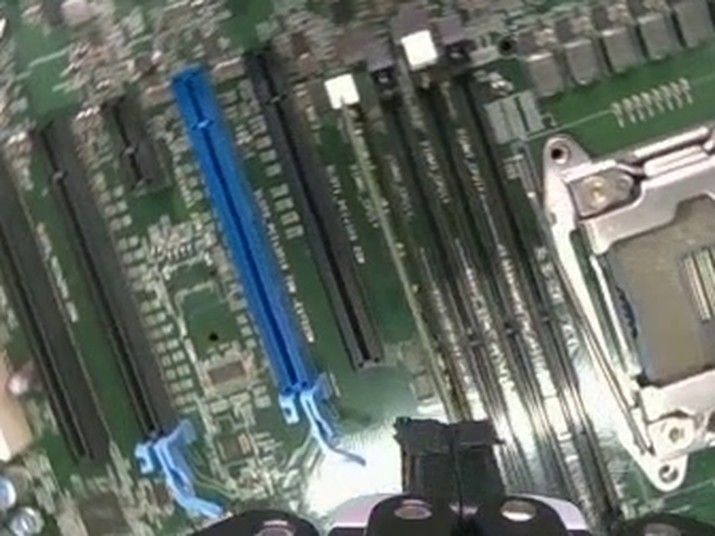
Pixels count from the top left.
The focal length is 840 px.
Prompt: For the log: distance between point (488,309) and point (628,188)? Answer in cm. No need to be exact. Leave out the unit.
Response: 5

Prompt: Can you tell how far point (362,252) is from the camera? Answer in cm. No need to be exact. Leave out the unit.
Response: 23

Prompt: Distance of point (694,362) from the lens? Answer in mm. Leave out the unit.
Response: 227

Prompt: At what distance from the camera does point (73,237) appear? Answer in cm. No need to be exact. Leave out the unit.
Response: 23

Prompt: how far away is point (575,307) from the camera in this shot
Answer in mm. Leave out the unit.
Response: 229

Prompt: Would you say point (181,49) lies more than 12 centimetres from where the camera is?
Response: Yes

